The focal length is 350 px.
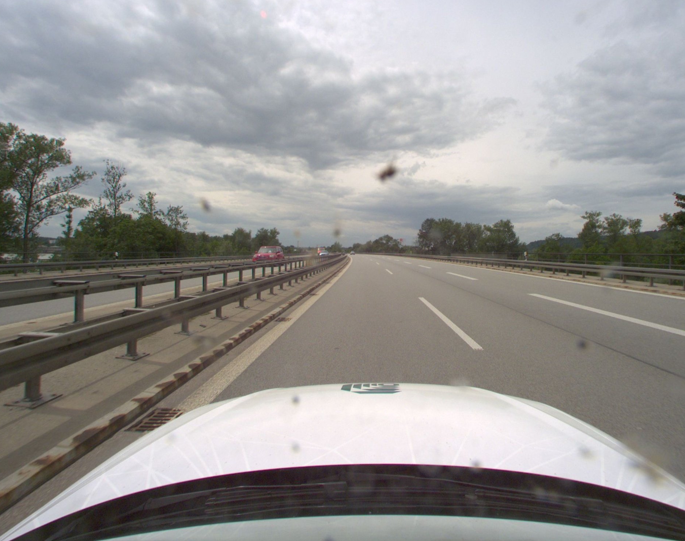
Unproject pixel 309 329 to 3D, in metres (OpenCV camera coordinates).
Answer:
(-0.61, 1.12, 7.06)

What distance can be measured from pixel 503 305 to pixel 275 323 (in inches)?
227

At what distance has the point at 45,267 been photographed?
65.9 feet

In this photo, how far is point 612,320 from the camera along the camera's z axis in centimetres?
678

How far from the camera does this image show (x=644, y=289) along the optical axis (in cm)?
1113

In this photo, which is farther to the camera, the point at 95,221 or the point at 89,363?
the point at 95,221

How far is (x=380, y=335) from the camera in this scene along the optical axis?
631cm

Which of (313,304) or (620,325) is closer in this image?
(620,325)

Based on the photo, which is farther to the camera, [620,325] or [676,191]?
[676,191]

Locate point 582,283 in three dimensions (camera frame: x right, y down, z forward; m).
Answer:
(9.56, 0.52, 13.51)

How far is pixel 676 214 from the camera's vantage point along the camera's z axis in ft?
68.2

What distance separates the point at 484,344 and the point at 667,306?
6171 millimetres

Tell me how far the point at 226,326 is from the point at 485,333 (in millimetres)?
4665

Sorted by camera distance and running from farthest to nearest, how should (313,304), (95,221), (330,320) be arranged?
(95,221) > (313,304) > (330,320)

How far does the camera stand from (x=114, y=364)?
4520mm

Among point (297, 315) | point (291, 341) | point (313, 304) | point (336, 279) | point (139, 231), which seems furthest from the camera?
point (139, 231)

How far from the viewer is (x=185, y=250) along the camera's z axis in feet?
264

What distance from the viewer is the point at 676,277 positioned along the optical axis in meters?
10.7

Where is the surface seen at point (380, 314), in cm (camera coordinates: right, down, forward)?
(92, 100, 834)

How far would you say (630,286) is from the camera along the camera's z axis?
1203 centimetres

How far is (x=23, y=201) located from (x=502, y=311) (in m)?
84.6

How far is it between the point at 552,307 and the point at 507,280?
25.9ft

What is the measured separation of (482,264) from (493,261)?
265cm
